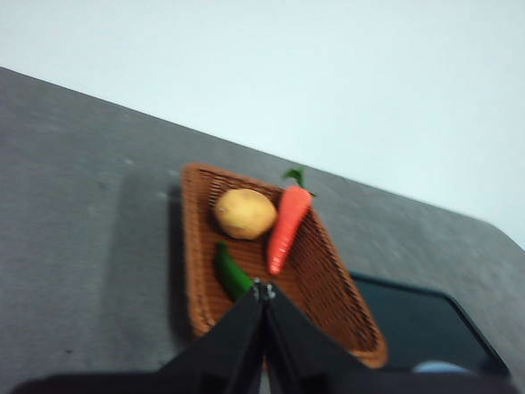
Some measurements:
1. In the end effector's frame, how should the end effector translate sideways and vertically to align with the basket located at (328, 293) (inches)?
3 in right, 7 in down.
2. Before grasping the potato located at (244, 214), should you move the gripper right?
No.
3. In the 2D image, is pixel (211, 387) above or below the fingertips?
Below.
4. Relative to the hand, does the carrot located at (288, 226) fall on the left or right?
Right.
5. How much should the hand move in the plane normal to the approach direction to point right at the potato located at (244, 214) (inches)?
1 in left, 4 in down.
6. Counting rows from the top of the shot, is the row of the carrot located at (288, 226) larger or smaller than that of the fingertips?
Smaller.
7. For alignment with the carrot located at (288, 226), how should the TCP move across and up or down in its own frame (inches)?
1 in right, 5 in down.
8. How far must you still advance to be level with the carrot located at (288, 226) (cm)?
38 cm.
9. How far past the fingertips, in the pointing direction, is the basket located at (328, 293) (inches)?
12 in.
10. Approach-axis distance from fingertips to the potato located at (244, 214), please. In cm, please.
35 cm.
